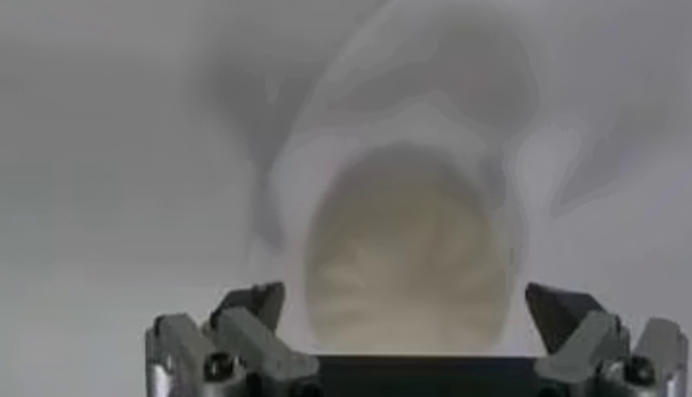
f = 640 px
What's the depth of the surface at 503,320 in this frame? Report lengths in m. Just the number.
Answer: 0.274
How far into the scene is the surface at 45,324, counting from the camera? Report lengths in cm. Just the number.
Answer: 28.5
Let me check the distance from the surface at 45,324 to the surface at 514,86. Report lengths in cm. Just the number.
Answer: 22.4
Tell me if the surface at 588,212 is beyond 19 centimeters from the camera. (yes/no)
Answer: Yes.
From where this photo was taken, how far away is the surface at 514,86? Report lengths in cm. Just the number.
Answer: 26.5
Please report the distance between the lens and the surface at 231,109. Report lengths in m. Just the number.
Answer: 0.278
